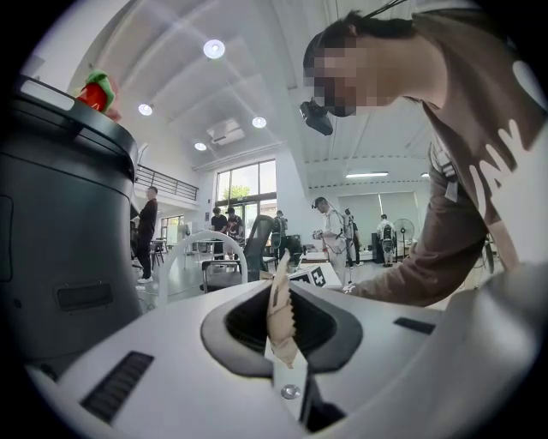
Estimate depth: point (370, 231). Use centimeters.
Estimated at 420.3 cm.

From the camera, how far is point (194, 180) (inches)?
That's 246.2 in.

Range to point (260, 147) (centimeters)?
516.9 cm, roughly.

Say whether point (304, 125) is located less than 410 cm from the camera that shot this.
Yes

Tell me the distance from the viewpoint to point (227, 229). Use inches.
136.4 in or so.

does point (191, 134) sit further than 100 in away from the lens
Yes

